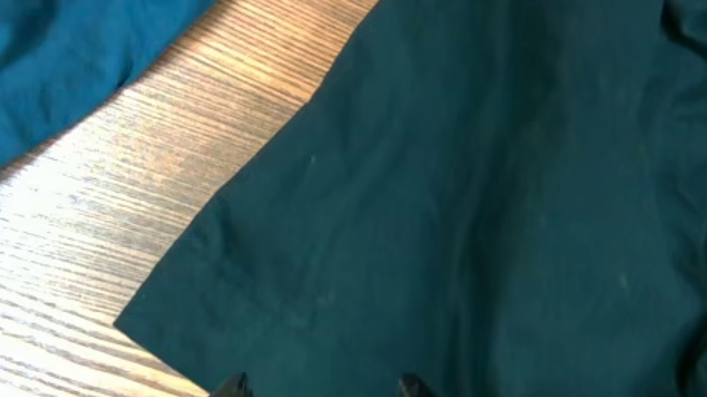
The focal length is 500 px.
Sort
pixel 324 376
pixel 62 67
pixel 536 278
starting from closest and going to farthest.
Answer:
pixel 62 67 → pixel 324 376 → pixel 536 278

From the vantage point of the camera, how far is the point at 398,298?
9.29 inches

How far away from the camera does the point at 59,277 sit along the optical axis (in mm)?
204

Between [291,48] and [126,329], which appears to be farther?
[291,48]

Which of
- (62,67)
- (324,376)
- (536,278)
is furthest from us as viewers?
(536,278)

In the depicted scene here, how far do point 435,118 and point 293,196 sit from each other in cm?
7.9

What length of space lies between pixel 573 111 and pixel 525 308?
101 millimetres

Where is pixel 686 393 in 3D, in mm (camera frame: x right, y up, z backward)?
(168, -99, -256)

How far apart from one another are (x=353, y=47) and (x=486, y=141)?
0.259 ft

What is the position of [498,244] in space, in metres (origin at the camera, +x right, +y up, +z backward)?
(0.070, -0.023, -0.247)

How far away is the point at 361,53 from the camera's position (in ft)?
0.804

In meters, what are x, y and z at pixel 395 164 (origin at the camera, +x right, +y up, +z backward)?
(0.019, 0.016, -0.241)

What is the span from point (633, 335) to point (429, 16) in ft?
0.620

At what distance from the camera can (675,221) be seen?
26.9 centimetres

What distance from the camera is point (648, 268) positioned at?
0.261 meters

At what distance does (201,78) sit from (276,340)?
4.87 inches

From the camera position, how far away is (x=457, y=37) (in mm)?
254

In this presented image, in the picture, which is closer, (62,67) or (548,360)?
(62,67)

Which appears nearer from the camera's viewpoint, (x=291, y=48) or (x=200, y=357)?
(x=200, y=357)

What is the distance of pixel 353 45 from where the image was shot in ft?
0.803

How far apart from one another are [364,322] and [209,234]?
81 millimetres

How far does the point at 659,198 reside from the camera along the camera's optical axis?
26.7 cm

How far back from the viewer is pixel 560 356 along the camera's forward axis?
0.244m
